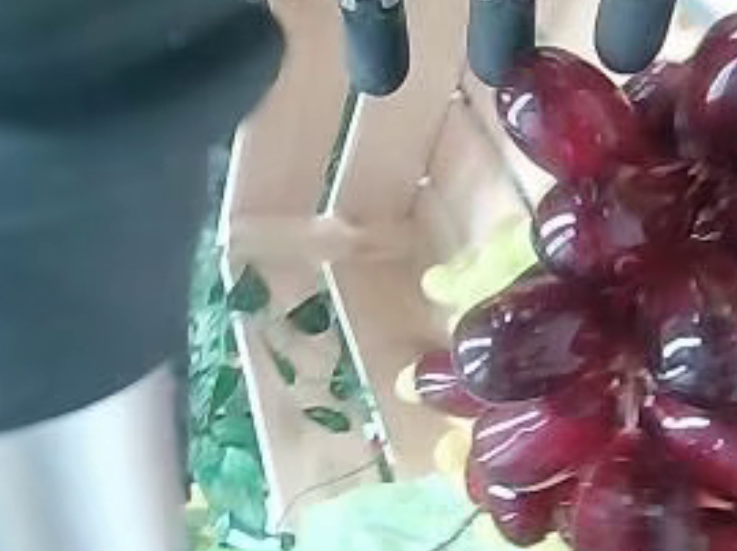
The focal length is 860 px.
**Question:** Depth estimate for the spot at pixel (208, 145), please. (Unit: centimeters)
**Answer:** Roughly 6.3 centimeters from the viewpoint.

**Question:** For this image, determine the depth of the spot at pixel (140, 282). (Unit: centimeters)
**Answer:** It's 6.6 centimeters away.

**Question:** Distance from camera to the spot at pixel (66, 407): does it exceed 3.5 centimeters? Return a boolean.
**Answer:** True

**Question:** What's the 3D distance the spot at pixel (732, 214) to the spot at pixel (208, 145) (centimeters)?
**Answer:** About 10.3 centimeters, straight-line.

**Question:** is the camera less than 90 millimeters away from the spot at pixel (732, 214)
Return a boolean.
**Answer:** False

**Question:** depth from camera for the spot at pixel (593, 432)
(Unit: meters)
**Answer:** The camera is 0.139 meters from the spot at pixel (593, 432).

